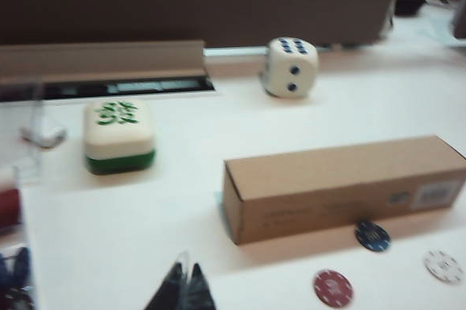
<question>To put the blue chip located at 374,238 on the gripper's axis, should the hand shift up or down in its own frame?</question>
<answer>down</answer>
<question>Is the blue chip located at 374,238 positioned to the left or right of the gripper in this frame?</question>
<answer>right</answer>
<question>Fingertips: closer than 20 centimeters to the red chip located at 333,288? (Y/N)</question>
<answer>N</answer>
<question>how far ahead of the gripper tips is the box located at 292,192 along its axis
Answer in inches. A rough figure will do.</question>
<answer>9</answer>
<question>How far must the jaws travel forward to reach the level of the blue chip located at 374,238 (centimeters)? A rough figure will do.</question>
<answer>24</answer>
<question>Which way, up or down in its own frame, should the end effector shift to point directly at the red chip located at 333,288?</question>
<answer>down</answer>
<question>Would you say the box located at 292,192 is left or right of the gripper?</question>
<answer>right</answer>
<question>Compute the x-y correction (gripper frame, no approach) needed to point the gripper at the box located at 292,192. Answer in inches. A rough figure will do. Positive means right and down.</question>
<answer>3, 6</answer>
